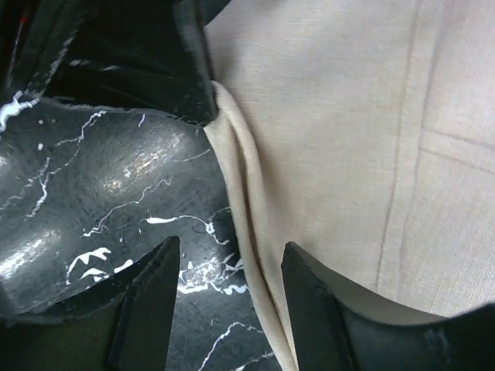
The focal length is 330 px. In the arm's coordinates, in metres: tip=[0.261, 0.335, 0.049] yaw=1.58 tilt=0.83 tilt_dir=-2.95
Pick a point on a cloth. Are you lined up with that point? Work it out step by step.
Cloth: pixel (352, 137)
Going straight down, the gripper lands at: (237, 240)
Gap right in the image ~ 0.057 m
Gap up in the image ~ 0.052 m
Image right, in the arm's axes = (cos(yaw), sin(yaw)) = (cos(1.58), sin(1.58)) = (-0.009, 1.000)
Image up, in the arm's axes = (-sin(yaw), cos(yaw)) = (-1.000, -0.009)
Move = gap right * image right + gap up * image up = 0.057 * (-0.009, 1.000) + 0.052 * (-1.000, -0.009) = (-0.053, 0.057) m
New position = tip + move = (0.261, 0.335) + (-0.053, 0.057) = (0.208, 0.392) m
Length of the move = sqrt((-0.053)**2 + 0.057**2) = 0.078 m
Lined up (within 0.02 m)? 0.078 >= 0.02, so no
